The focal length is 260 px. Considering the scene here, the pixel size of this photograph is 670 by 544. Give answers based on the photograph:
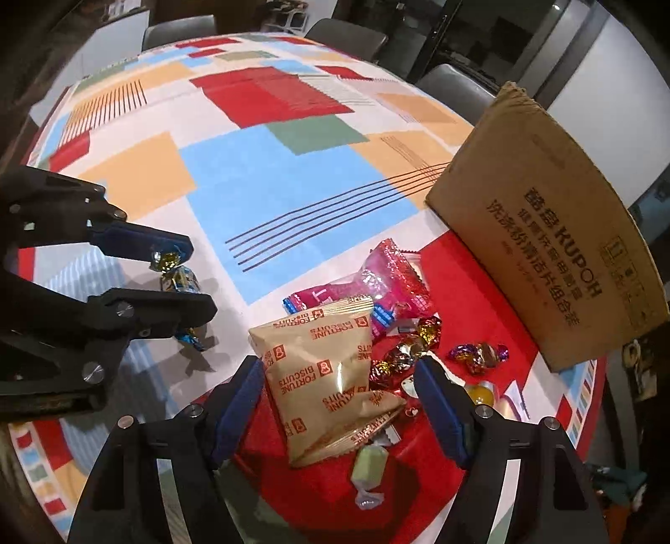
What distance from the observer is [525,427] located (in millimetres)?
61

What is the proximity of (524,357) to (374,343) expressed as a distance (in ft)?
0.526

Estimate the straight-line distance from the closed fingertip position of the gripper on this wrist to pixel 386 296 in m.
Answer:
0.044

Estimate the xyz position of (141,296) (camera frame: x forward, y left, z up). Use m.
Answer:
(0.076, 0.074, -0.003)

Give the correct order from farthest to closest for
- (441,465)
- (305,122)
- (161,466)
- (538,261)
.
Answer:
(305,122) → (538,261) → (441,465) → (161,466)

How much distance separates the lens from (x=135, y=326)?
6.9 centimetres

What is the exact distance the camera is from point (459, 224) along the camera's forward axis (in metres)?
0.222

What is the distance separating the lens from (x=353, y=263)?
18.4 cm

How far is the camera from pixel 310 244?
0.182 metres

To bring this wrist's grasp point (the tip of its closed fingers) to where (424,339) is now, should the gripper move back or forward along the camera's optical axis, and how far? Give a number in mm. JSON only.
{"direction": "forward", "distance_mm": 28}

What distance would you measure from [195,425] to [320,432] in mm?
58

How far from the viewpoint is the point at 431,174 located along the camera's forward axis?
0.910 feet

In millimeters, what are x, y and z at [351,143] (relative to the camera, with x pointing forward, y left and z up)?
(261, -14, 165)

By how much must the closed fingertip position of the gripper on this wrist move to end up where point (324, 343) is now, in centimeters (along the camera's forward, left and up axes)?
(-1.3, 0.8, 1.1)

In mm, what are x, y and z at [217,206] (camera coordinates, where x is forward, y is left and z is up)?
(175, 93, 62)

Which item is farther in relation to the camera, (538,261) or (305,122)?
(305,122)

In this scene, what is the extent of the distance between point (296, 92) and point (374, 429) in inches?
16.58

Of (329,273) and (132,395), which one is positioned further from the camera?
(329,273)

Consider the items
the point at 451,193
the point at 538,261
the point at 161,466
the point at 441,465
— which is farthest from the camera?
the point at 451,193

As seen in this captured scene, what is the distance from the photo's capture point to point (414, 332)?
0.162 meters

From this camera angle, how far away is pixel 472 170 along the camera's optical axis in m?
0.181

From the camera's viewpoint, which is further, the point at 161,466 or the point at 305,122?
the point at 305,122

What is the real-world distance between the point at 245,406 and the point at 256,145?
23.4 centimetres

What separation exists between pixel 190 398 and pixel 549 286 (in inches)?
10.82

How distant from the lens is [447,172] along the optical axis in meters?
0.203

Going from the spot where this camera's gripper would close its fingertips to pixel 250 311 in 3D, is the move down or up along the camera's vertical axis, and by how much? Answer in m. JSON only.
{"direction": "up", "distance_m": 0.023}

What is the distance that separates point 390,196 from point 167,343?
21.9 centimetres
